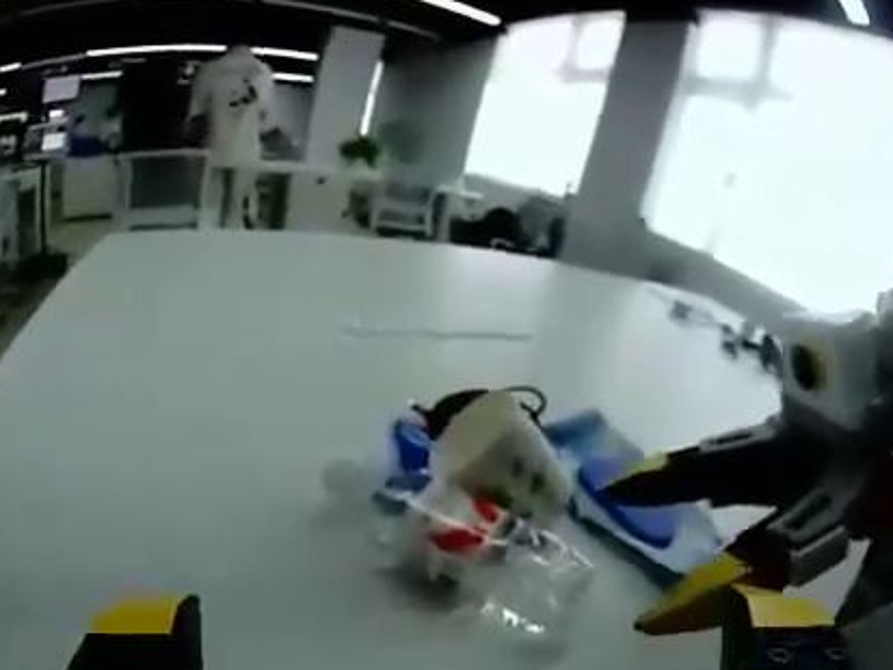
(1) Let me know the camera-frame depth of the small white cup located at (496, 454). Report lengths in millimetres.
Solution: 275 millimetres
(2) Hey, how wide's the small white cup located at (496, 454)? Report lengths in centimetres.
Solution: 5.5 centimetres
